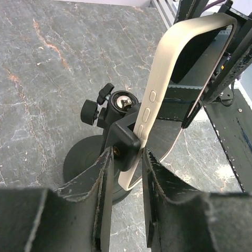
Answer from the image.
**Question:** camera distance: the surface at x=238, y=53 less than the surface at x=116, y=159? (yes/no)
**Answer:** Yes

**Question:** i need the depth for the surface at x=156, y=81
In metres, please. Roughly is fine.
**Answer:** 0.10 m

**Question:** Which is further off, the surface at x=6, y=45 or the surface at x=82, y=18?
**Answer:** The surface at x=82, y=18

**Question:** The surface at x=6, y=45 is how far from the surface at x=81, y=24 (metres)? Roughly is fine.
**Answer:** 0.18 m

**Question:** Along the viewing direction, how far away is the surface at x=81, y=24 (metres)? Roughly is fine.
**Answer:** 0.50 m

